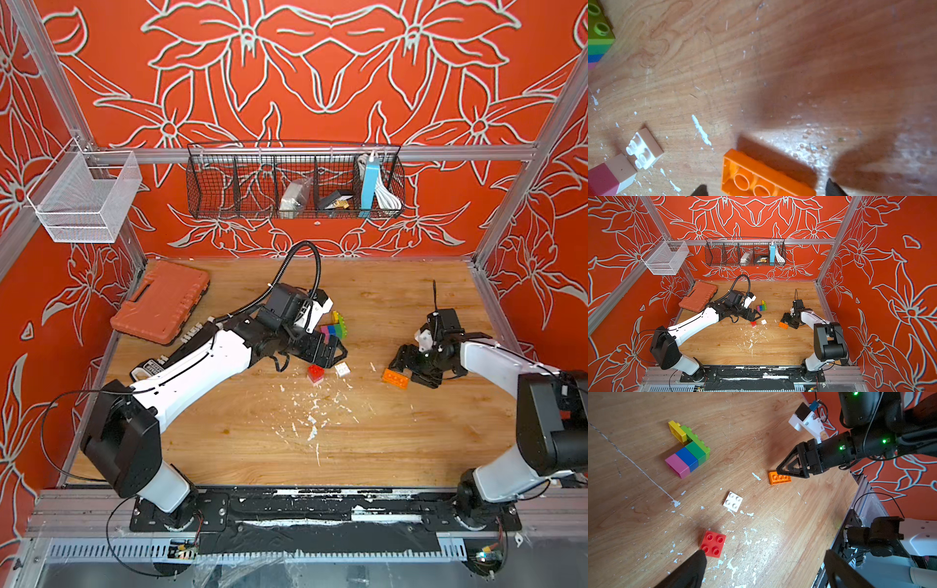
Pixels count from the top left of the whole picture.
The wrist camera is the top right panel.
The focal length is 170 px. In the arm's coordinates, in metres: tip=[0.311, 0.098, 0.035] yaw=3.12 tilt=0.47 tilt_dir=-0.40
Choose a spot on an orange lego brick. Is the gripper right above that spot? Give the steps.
Orange lego brick: pixel (768, 192)
Spot straight below the gripper: (777, 177)
Offset right in the picture ≈ -0.005 m
Offset up in the picture ≈ -0.011 m
Picture right, in the arm's axes = (cos(yaw), sin(yaw)) = (cos(3.12), sin(3.12)) = (-1.000, 0.022)
Picture up, in the arm's axes = (-sin(yaw), cos(yaw)) = (-0.022, -1.000)
Move = offset right · picture right + offset up · picture up = -0.005 · (-1.000, 0.022) + (-0.011) · (-0.022, -1.000) = (0.005, 0.011) m
New position = tip + move = (0.311, 0.098) + (0.005, 0.011) = (0.316, 0.109) m
Distance to move = √(0.005² + 0.011²) = 0.012 m
Lined up (within 0.02 m)? 0.012 < 0.02, so yes
